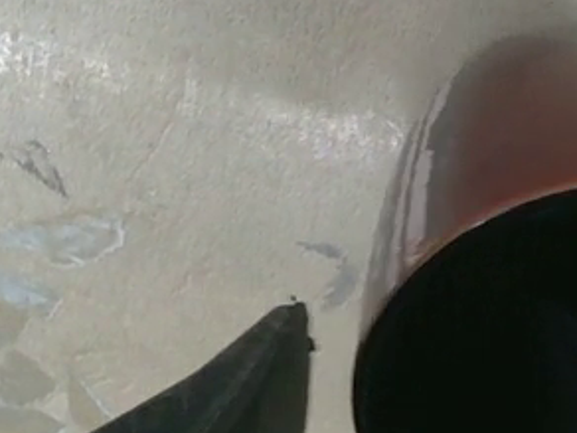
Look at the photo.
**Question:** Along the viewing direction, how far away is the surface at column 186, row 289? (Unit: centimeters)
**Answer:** 21.3 cm

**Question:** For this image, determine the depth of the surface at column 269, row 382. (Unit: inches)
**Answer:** 4.4 in

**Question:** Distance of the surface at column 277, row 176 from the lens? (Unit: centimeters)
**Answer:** 19.4 cm

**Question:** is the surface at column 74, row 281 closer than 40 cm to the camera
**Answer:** Yes

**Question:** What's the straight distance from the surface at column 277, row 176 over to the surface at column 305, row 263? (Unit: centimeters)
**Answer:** 2.4 cm

